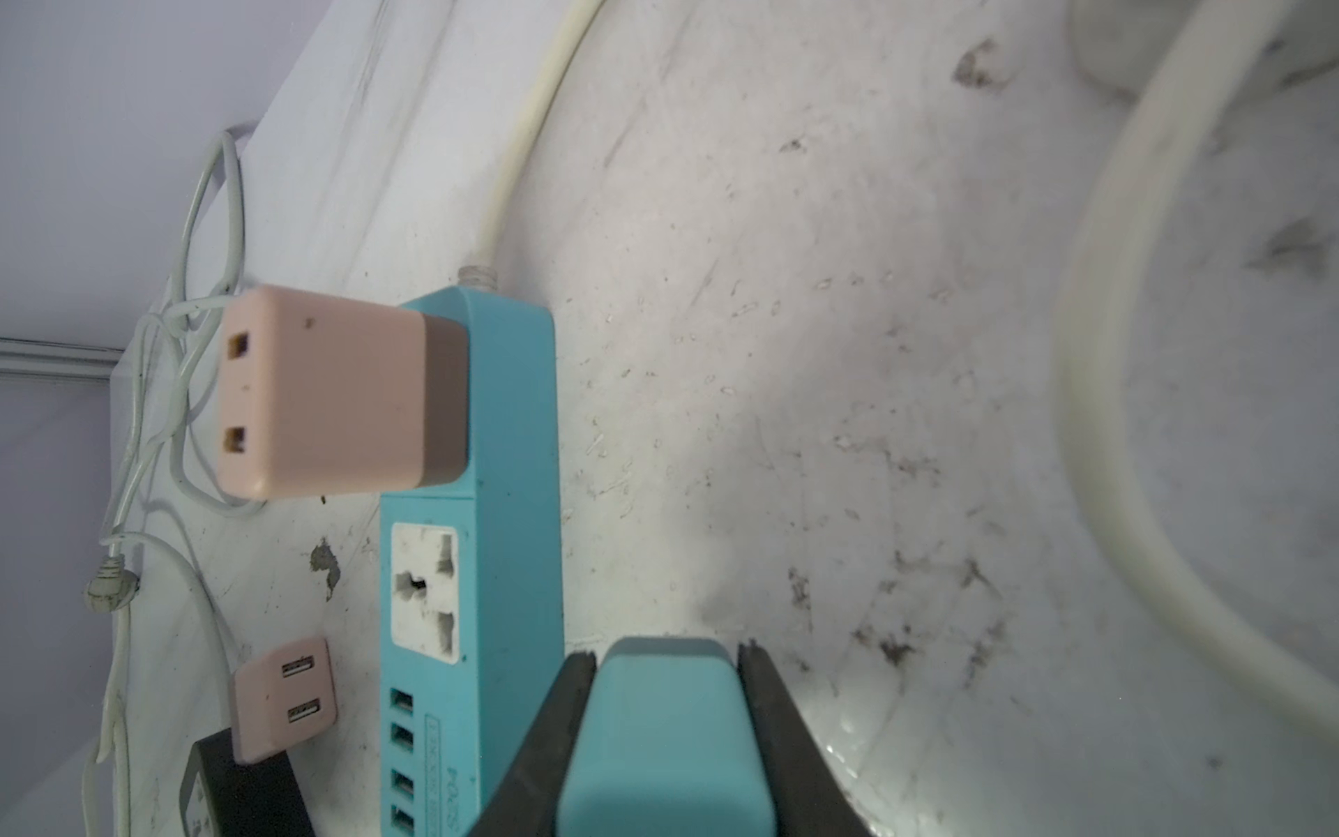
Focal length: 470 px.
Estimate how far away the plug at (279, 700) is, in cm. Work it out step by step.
Real size ≈ 3.9 cm
Edge pixels: (260, 658), (299, 742)
Size in pixels = √((299 − 260)² + (742 − 658)²) = 93 px
Distance from the camera = focal length × real size ÷ size in pixels = 470 × 3.9 ÷ 93 = 19.7 cm
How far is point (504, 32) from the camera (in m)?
0.174
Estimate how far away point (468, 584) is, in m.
0.125
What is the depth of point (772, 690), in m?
0.077
